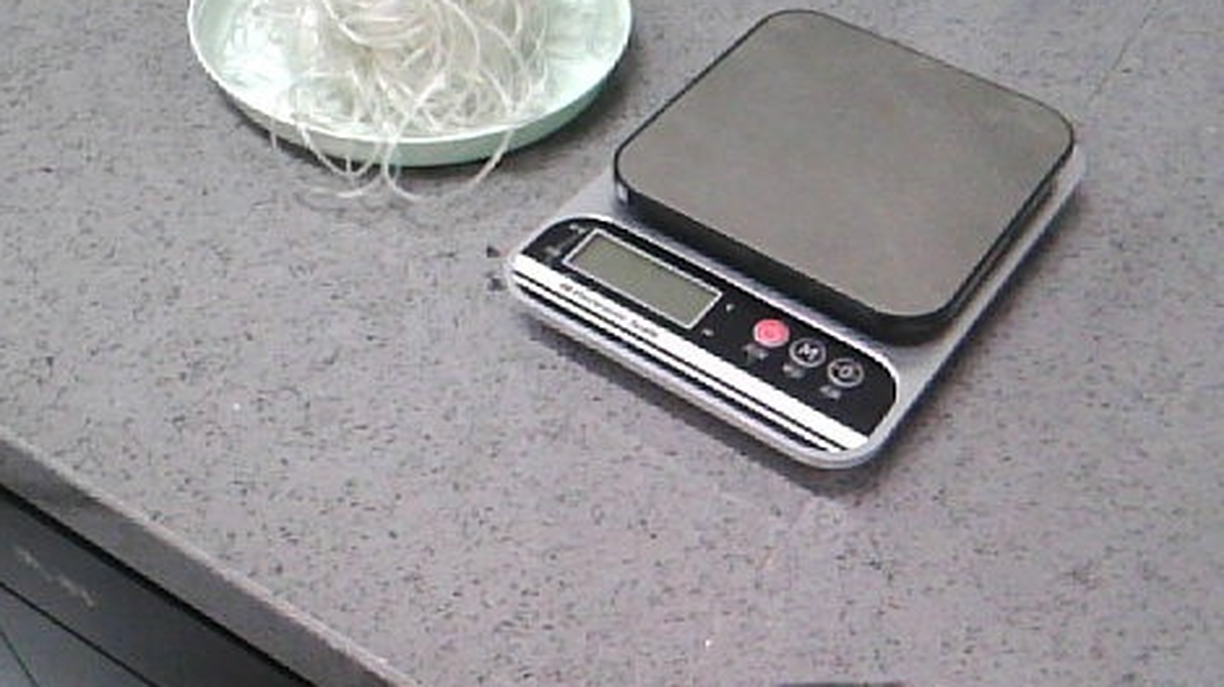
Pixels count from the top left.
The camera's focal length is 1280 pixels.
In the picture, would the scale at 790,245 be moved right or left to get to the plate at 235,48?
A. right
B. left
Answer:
B.
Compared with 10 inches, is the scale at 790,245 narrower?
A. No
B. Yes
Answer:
B.
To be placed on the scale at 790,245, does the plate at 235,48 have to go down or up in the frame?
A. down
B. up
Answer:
A.
